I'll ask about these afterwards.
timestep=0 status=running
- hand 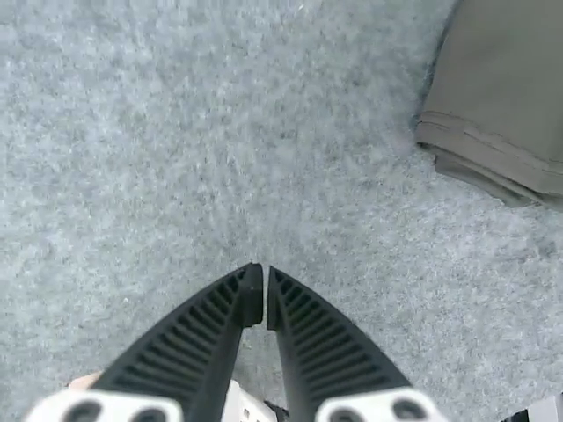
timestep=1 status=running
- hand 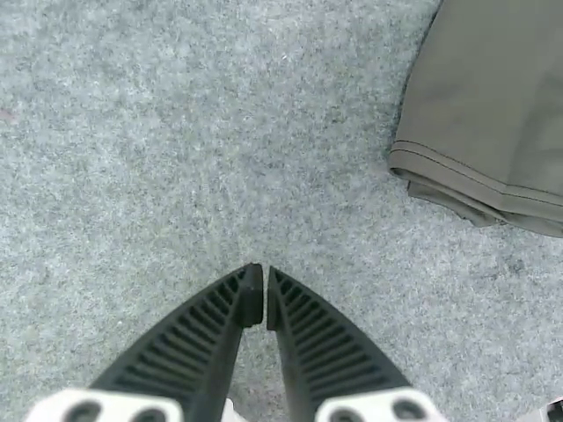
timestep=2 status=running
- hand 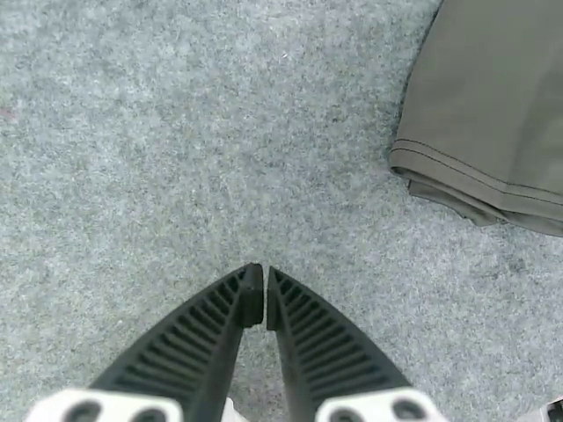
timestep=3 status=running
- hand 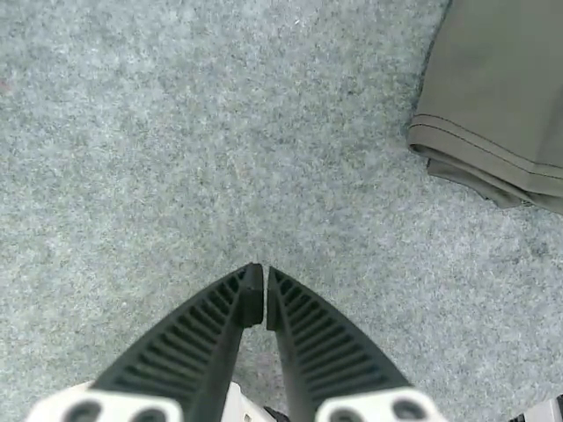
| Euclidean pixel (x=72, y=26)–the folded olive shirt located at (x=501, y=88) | 10.3 in |
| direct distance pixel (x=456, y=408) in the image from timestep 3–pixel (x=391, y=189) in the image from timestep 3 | 6.1 in |
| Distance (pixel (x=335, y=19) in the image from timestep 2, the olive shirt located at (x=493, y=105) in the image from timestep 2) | 4.8 in |
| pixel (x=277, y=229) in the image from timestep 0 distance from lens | 9.8 in |
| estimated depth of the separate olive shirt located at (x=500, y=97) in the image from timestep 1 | 10.8 in |
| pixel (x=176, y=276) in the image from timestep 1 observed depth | 10.1 in |
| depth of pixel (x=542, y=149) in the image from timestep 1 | 10.7 in |
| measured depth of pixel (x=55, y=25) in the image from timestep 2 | 9.8 in |
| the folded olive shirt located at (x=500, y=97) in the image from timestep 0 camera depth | 9.0 in |
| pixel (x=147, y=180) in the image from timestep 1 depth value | 10.1 in |
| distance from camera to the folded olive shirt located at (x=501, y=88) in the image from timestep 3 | 9.7 in |
